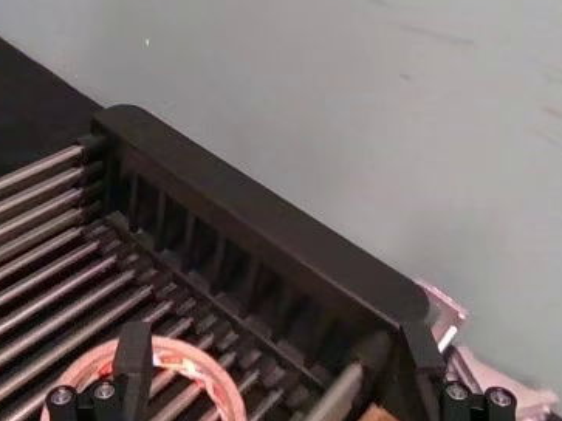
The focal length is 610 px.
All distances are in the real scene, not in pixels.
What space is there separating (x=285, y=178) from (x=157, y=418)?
19.2 cm

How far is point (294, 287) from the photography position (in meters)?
0.311

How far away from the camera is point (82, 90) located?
54.4cm

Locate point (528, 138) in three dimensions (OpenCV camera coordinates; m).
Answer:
(0.129, -0.038, 0.320)

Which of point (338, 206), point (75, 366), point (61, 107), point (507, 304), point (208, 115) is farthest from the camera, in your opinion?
point (61, 107)

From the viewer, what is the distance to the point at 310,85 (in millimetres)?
390

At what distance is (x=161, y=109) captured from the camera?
0.488 m

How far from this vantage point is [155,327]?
351 mm

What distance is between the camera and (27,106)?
0.502 metres

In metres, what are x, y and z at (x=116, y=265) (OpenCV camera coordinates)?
(-0.101, 0.033, 0.373)

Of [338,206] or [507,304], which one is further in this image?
[338,206]

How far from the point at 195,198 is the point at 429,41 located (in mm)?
153

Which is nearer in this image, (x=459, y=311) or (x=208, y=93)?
(x=459, y=311)

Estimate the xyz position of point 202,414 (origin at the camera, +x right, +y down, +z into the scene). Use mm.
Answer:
(-40, 102, 315)

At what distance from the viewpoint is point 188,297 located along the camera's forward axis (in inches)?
14.34

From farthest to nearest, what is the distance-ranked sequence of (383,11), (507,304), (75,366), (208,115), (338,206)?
(208,115) > (338,206) > (507,304) > (383,11) > (75,366)

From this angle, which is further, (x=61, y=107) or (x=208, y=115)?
(x=61, y=107)

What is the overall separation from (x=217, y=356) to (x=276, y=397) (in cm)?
4.1

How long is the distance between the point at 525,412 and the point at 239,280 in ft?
0.534

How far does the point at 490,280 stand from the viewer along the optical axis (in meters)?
0.370

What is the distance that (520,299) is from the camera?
36.2cm

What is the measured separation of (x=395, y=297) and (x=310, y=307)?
4.5 centimetres

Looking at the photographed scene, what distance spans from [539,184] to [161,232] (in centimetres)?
21.3
